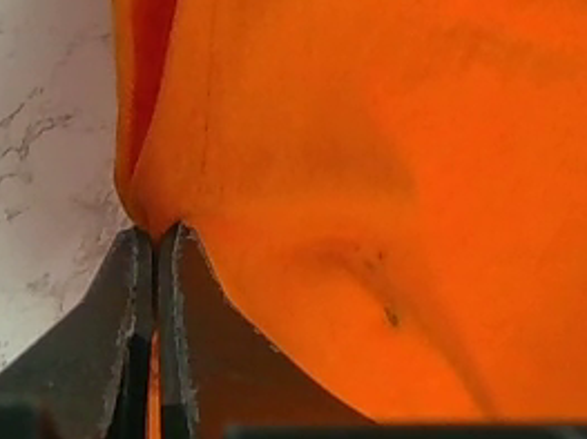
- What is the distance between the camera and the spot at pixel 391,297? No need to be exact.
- The depth is 0.36 m.
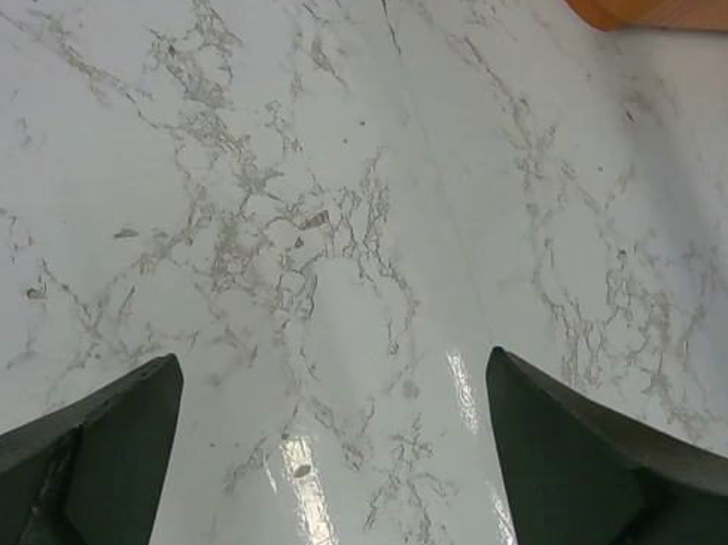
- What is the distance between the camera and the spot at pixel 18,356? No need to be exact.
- The depth is 0.31 m.
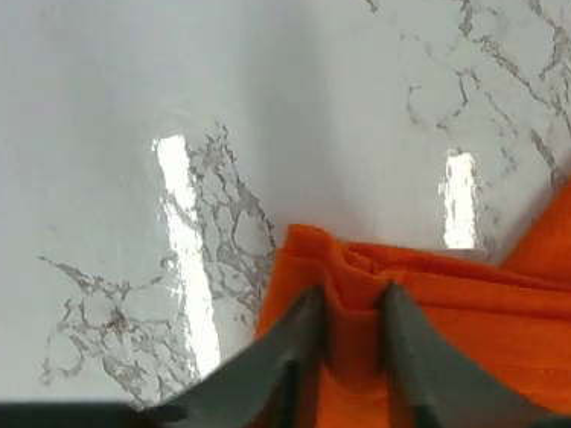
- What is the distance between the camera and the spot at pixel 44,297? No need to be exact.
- The depth is 0.16 m.
